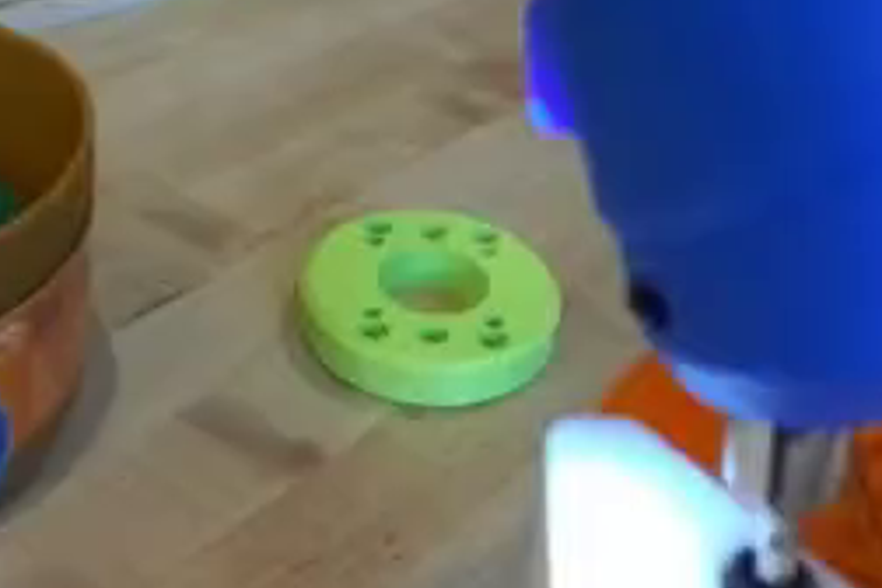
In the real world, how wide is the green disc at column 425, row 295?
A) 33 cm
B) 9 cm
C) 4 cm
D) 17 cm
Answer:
B)
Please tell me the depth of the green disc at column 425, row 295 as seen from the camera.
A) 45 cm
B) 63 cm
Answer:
A)
